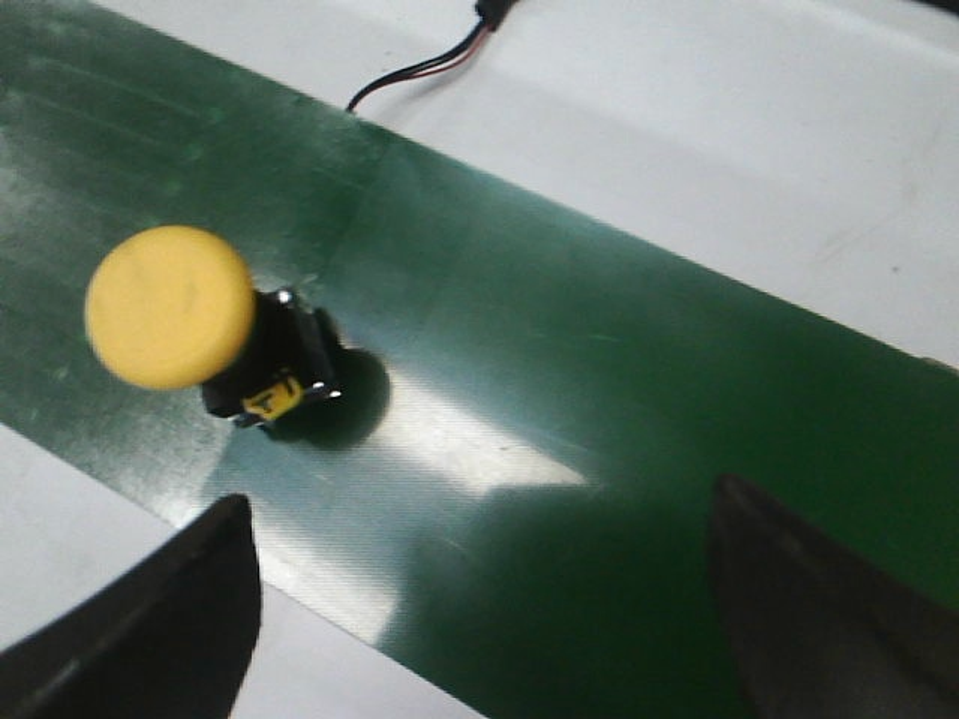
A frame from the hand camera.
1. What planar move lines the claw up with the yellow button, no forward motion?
7cm to the left, then 3cm up
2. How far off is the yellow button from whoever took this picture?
approximately 15cm
